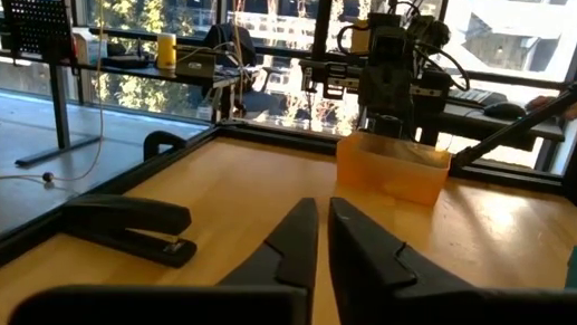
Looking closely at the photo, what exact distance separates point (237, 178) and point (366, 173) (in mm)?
219

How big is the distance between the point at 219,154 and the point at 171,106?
301.8 cm

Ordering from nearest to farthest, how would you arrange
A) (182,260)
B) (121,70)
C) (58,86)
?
(182,260), (121,70), (58,86)

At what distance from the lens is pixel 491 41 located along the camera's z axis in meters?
2.944

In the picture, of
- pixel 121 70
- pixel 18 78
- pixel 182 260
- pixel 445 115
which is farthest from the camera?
pixel 18 78

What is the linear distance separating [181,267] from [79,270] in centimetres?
9.6

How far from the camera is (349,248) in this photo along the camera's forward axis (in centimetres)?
7.7

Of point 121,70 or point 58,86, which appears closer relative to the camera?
point 121,70

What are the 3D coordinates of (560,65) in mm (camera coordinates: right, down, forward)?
(2234, -796, 2894)

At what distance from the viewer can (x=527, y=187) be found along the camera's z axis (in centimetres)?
71.2

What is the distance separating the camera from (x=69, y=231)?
0.410 metres

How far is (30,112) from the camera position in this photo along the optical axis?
362.1cm

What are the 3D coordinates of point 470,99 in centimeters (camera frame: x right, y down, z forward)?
(60.3, -20.7, 118.1)

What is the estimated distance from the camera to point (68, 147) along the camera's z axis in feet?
9.626

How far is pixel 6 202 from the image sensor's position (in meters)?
2.086

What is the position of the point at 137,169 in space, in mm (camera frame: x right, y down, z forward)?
(-234, 10, 563)

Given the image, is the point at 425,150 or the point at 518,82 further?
the point at 518,82

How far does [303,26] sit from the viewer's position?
2.985 metres

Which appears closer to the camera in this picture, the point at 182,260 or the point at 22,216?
the point at 182,260

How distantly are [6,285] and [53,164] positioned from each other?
9.064 feet

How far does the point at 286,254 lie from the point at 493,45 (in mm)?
3491

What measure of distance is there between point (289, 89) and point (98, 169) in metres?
1.606

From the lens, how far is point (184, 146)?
2.209 feet
